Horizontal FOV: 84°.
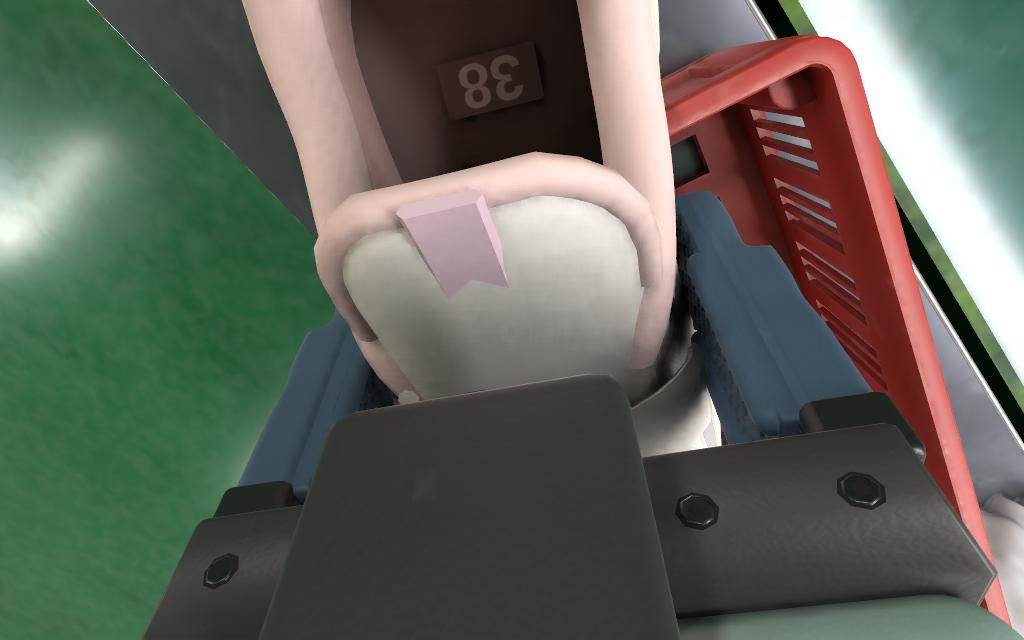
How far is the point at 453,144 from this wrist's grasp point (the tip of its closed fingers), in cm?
4.2

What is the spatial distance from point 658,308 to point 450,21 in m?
0.098

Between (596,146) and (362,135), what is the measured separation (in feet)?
0.205

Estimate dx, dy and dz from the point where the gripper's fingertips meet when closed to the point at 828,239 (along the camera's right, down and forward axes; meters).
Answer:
(0.161, -0.029, 0.144)

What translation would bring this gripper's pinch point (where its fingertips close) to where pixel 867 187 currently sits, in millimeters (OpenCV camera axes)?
(135, -39, 69)

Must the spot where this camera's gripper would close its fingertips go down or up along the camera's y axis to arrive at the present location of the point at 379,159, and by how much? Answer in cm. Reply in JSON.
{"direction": "up", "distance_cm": 2.8}

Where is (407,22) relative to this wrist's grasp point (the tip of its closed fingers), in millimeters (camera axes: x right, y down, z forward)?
(-33, -62, -12)

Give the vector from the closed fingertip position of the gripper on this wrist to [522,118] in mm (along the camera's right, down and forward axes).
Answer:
(-3, -41, -3)

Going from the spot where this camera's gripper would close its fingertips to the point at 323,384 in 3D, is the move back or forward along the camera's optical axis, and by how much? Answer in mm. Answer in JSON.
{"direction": "back", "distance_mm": 42}

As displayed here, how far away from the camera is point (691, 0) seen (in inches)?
13.18

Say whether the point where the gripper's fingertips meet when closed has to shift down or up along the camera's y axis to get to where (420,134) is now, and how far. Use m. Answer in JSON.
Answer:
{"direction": "up", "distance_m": 0.037}

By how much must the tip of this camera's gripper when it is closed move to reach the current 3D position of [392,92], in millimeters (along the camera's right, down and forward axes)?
(-38, -47, -5)

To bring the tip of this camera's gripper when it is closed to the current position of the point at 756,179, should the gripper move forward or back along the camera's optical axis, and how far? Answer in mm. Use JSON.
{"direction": "forward", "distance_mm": 203}

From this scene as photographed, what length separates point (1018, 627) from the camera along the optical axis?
0.423m

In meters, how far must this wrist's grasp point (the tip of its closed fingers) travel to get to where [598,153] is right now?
0.037

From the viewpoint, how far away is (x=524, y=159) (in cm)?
6.5

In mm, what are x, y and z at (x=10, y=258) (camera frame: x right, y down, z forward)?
(-1124, -138, 1275)

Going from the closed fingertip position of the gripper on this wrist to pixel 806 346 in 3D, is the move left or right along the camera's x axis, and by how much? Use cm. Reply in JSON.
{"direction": "right", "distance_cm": 4.2}

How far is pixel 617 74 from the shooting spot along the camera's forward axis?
9.5cm
